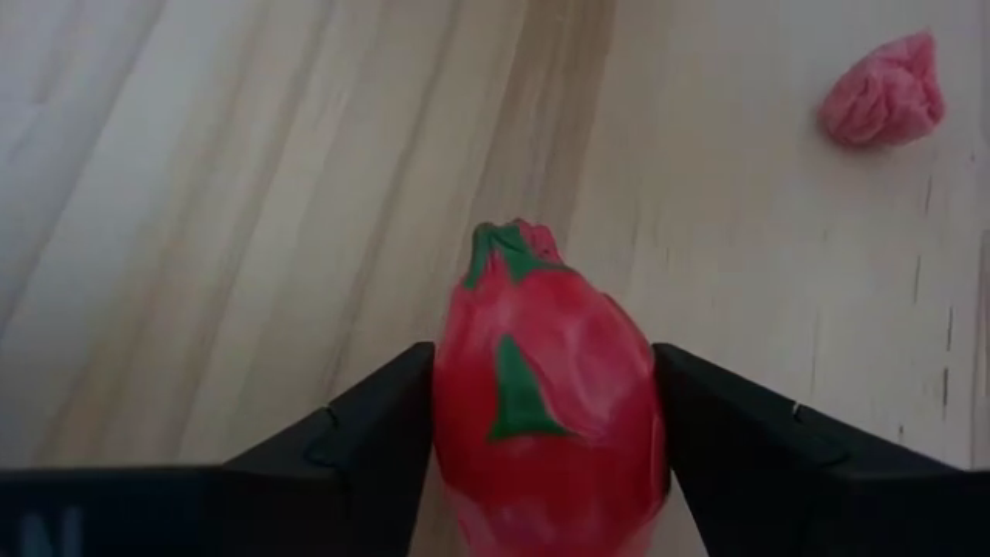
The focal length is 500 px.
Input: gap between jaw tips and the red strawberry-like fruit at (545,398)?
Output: Around 2.9 cm.
